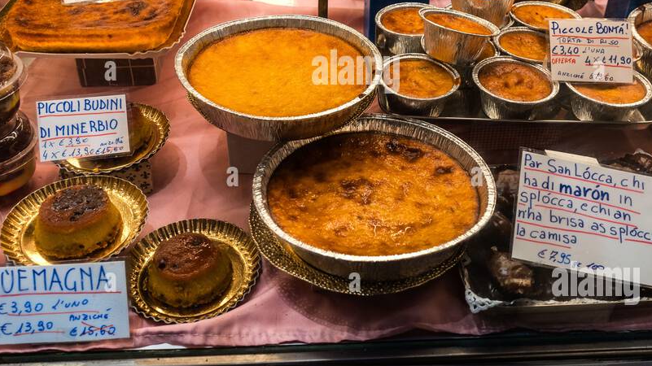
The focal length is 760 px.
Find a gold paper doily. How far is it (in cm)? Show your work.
Location: (327, 280)
Opposite edges: (257, 248), (439, 276)
Size in the image = √((439 − 257)² + (276 − 248)²) = 184 px
Real size ≈ 16.2 cm
Depth = focal length × real size / size in the image = 760 × 16.2 / 184 = 66.9 cm
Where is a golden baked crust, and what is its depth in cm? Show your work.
Location: (98, 17)
Opposite edges: (6, 28), (185, 1)
Size in the image = √((185 − 6)² + (28 − 1)²) = 181 px
Real size ≈ 21.5 cm
Depth = focal length × real size / size in the image = 760 × 21.5 / 181 = 90.3 cm
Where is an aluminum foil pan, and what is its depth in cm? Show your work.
Location: (381, 262)
Opposite edges: (260, 221), (493, 185)
Size in the image = √((493 − 260)² + (221 − 185)²) = 236 px
Real size ≈ 20.6 cm
Depth = focal length × real size / size in the image = 760 × 20.6 / 236 = 66.3 cm
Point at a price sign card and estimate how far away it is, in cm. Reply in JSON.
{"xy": [591, 218], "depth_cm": 68.2}
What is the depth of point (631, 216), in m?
0.684
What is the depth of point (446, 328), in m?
0.680
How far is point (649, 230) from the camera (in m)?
0.680
